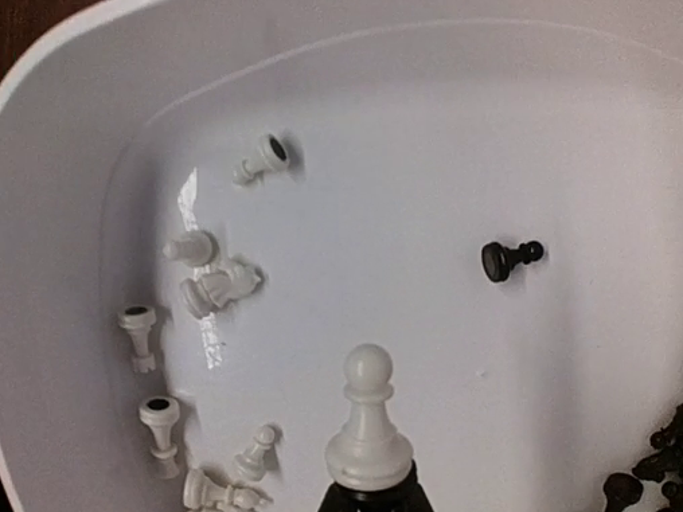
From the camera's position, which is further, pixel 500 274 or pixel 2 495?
pixel 2 495

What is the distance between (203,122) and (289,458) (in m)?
0.150

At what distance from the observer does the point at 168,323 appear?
0.627 ft

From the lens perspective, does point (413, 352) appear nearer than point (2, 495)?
Yes

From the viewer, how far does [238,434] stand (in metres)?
0.191

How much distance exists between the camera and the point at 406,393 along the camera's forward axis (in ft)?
0.592

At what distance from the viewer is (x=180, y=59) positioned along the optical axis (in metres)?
0.138

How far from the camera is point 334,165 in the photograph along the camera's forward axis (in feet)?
0.588

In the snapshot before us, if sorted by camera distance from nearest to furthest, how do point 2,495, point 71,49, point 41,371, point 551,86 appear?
point 71,49 < point 41,371 < point 551,86 < point 2,495

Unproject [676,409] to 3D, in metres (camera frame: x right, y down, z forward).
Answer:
(0.154, 0.071, 0.162)

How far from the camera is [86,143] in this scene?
154 millimetres

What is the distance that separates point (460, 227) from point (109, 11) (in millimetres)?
145

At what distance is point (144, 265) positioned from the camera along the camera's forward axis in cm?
18.9

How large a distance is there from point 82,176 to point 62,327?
5.9cm

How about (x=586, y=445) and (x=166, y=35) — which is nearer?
(x=166, y=35)

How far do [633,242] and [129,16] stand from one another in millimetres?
202

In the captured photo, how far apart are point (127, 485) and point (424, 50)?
21.8cm

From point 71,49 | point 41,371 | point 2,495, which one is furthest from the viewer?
point 2,495

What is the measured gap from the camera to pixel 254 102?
0.177 metres

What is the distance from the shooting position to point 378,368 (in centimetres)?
7.6

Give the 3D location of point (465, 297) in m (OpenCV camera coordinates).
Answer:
(0.049, 0.016, 0.175)

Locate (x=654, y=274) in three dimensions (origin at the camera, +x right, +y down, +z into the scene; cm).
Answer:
(13.4, 0.8, 16.4)

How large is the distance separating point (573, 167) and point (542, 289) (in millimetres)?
52
